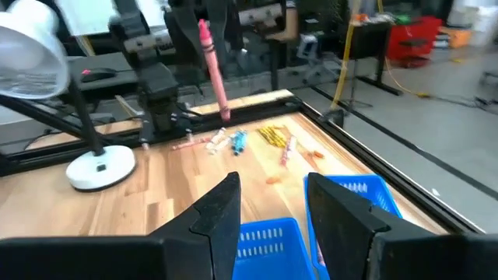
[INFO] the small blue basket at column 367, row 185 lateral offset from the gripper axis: Right 16 centimeters
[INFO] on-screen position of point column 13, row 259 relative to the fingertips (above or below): Below
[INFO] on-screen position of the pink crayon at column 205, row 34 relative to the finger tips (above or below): Above
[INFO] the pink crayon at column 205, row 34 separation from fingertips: 16 centimeters
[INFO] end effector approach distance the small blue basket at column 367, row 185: 23 centimeters
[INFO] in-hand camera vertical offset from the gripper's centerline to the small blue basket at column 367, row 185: Down 14 centimeters
